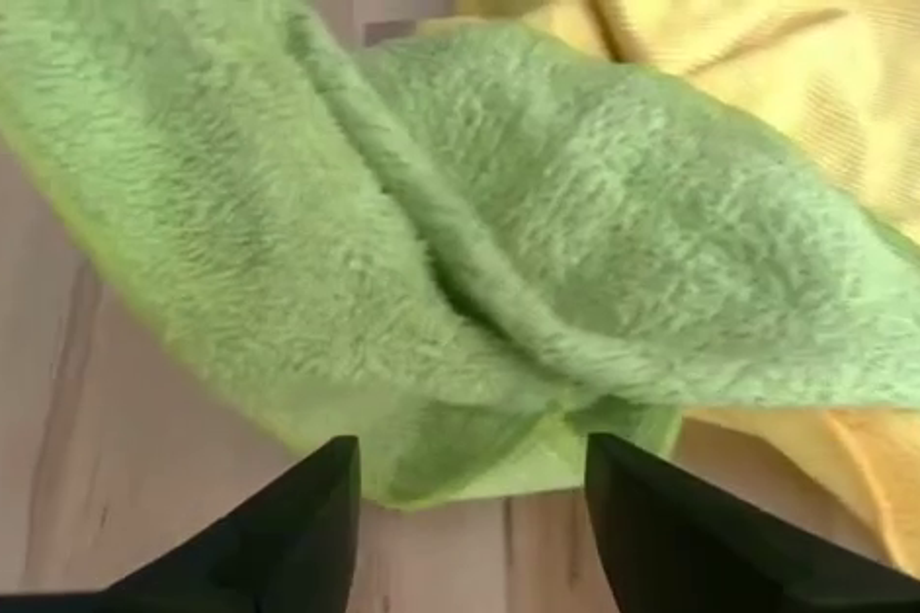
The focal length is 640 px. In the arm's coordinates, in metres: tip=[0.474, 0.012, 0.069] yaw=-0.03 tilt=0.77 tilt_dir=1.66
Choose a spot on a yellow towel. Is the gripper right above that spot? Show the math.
Yellow towel: pixel (891, 79)
Where the gripper would land: (487, 523)
Error right in the image ≈ 0.137 m
Error up in the image ≈ 0.137 m
Image right, in the arm's axes = (cos(yaw), sin(yaw)) = (cos(-0.03), sin(-0.03)) = (1.000, -0.030)
Image up, in the arm's axes = (-sin(yaw), cos(yaw)) = (0.030, 1.000)
Move = error right · image right + error up · image up = 0.137 · (1.000, -0.030) + 0.137 · (0.030, 1.000) = (0.141, 0.133) m
Goal = tip + move = (0.474, 0.012) + (0.141, 0.133) = (0.615, 0.145) m
Distance to move = √(0.141² + 0.133²) = 0.194 m
Lined up (within 0.02 m)? 0.194 ≥ 0.02, so no
